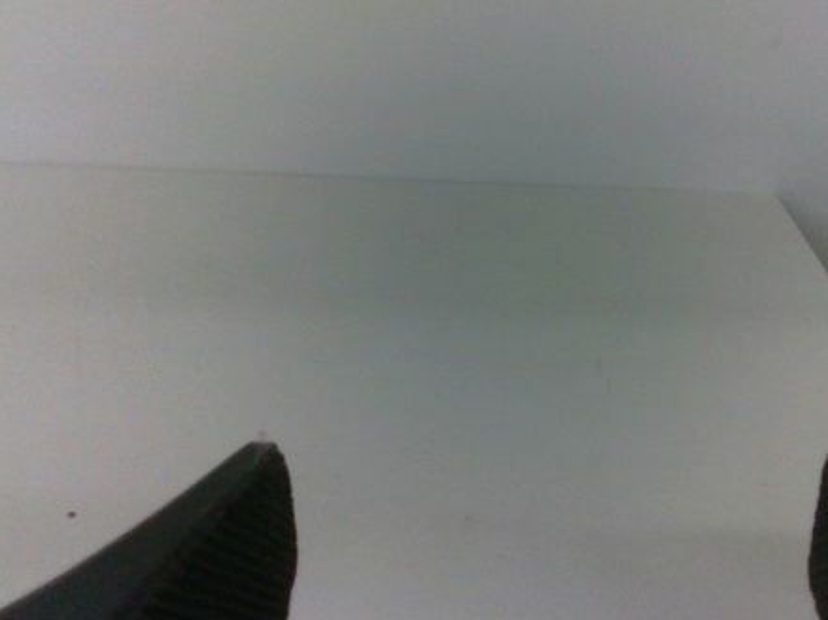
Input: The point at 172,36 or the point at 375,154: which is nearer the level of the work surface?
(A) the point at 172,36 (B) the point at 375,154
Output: (B)
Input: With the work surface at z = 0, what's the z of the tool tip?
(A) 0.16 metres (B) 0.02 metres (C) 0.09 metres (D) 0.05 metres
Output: (A)
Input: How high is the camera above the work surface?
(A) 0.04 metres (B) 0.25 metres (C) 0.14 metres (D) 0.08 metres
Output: (B)
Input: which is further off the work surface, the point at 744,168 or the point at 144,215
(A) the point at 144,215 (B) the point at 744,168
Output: (B)
